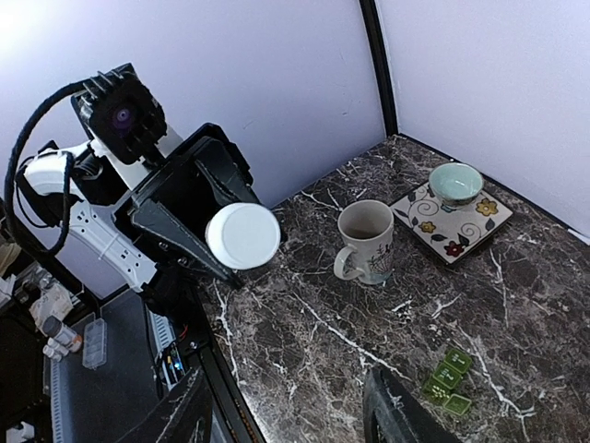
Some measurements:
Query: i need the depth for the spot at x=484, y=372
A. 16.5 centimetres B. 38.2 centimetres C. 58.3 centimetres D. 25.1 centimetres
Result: B.
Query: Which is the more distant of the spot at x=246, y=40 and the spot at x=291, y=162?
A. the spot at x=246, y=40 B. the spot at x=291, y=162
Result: B.
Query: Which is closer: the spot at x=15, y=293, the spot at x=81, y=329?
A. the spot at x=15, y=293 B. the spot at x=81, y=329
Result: B.
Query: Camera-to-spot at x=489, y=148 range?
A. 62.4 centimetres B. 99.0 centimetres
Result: A.
